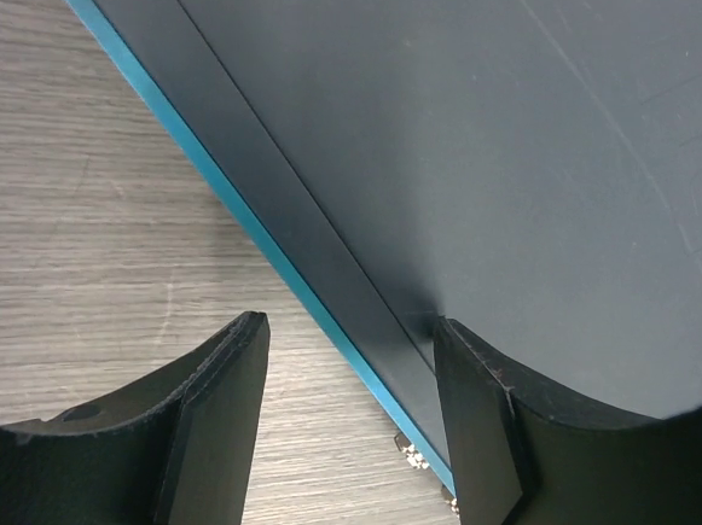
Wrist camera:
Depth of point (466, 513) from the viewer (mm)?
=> Its depth is about 106 millimetres.
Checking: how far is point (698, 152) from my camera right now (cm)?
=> Its depth is about 16.3 centimetres.
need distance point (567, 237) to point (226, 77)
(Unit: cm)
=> It's about 11.9 centimetres.
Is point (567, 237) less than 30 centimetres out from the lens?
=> Yes
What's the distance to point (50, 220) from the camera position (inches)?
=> Depth: 6.1 inches.
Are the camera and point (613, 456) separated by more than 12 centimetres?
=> No
